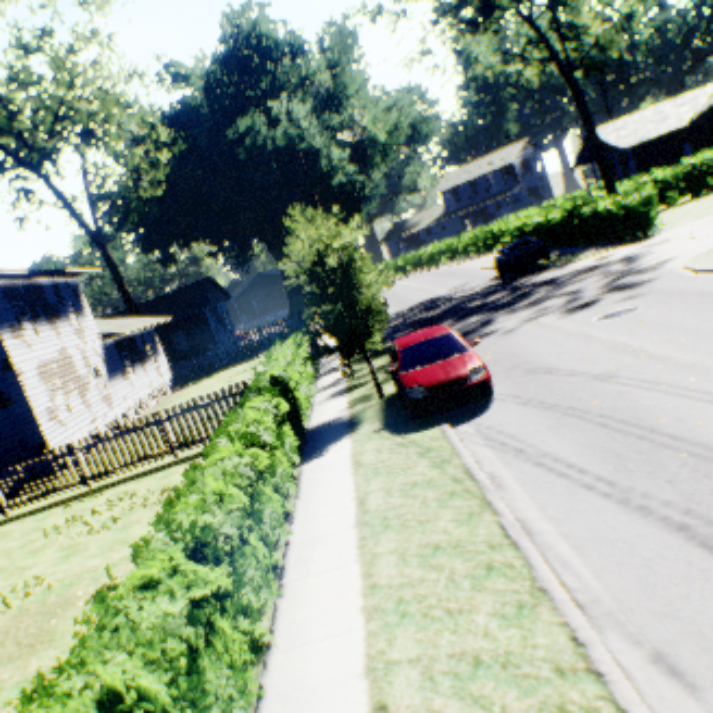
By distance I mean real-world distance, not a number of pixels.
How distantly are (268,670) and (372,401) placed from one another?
12466 mm

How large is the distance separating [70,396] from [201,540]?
24.3 m

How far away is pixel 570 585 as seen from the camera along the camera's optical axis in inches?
292

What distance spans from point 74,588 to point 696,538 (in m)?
10.3

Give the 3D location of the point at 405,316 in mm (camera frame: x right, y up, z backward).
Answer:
(2472, 2078, -39596)

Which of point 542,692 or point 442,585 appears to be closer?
point 542,692

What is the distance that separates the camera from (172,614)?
5776mm

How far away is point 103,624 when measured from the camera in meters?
5.82

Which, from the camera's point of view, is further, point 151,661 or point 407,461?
point 407,461

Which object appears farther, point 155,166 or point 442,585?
point 155,166

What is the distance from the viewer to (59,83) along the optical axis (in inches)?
1732

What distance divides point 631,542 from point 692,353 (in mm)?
7441

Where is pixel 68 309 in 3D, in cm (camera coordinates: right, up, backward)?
(-1502, 238, -3476)

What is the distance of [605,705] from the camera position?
539 centimetres

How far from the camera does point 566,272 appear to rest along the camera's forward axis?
3310cm

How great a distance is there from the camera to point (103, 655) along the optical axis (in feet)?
16.5

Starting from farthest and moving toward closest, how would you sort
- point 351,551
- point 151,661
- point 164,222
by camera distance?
point 164,222 > point 351,551 > point 151,661

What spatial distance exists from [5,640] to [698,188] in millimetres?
47749

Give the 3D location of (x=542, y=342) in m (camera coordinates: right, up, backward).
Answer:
(4.95, 0.29, -20.02)

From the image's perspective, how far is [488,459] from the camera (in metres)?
12.1

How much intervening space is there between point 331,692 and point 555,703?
2.13m

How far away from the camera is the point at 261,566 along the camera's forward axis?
342 inches

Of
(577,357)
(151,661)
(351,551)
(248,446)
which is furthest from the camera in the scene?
(577,357)
